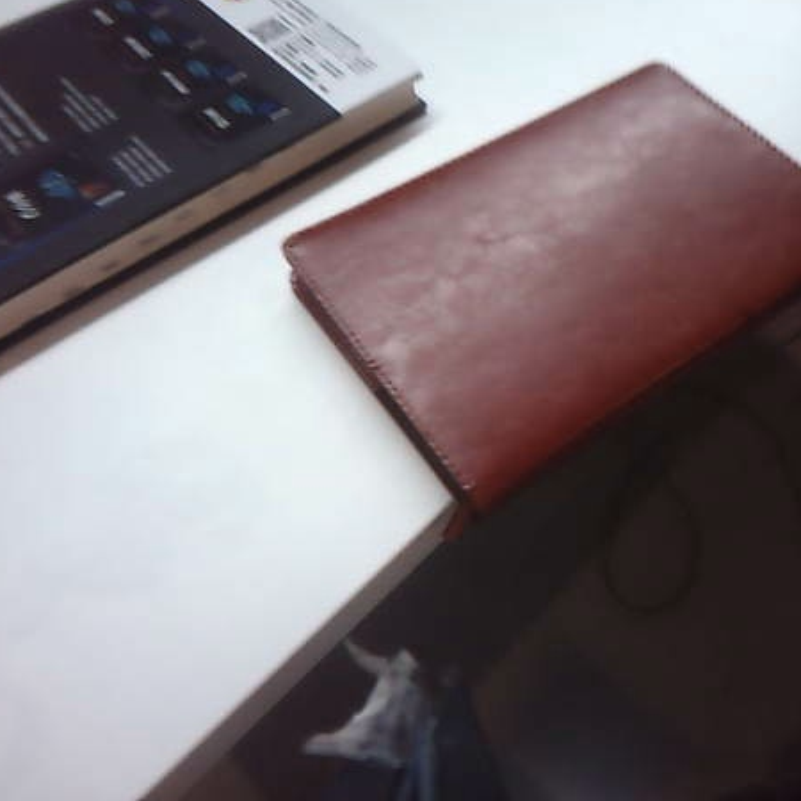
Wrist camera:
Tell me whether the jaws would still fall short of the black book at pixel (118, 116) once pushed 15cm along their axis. yes
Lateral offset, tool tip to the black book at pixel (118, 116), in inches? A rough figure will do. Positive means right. -7
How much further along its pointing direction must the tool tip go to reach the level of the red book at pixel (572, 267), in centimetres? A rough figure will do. 25
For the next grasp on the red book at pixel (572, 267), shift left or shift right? right
